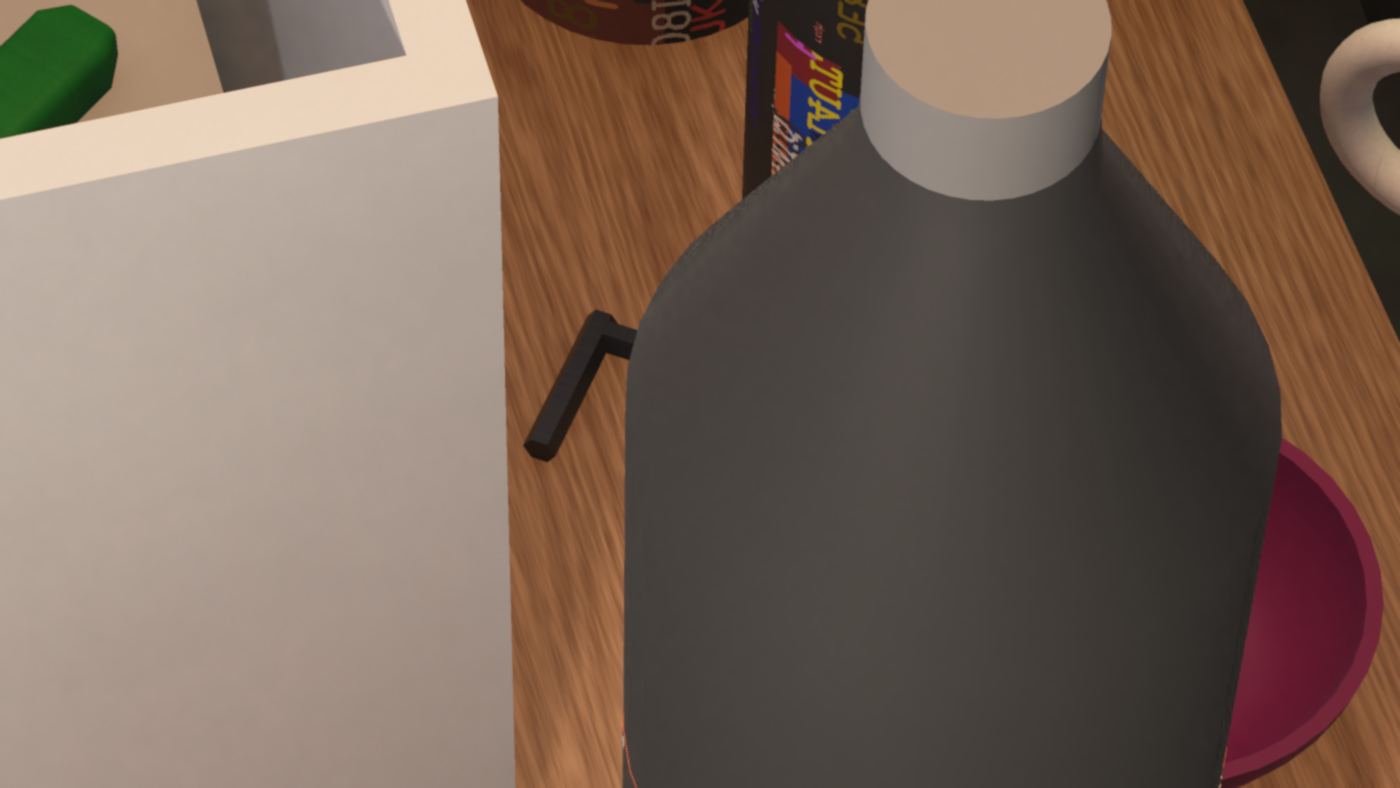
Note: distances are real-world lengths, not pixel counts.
Point 349,130 and point 1182,773 are 14.8 cm apart.
Point 1143,23 has a depth from the camera of 104.5 cm.
distance from point 1113,97 to point 102,260 is roughly 33.0 cm
Of point 205,7 and point 1182,773, the one with the larger depth is point 205,7.
